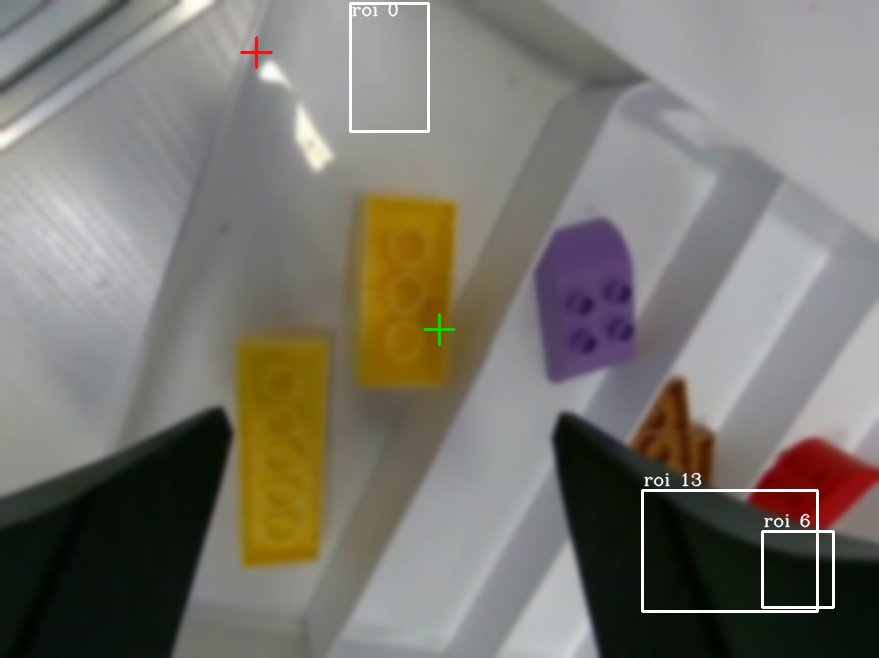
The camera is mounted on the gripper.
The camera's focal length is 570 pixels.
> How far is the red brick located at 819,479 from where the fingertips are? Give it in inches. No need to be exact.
10
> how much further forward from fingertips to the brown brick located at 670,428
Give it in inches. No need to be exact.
2
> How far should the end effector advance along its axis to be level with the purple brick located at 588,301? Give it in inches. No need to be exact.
3
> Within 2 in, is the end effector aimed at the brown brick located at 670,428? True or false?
False.
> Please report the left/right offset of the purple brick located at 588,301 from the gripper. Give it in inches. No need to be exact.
right by 3
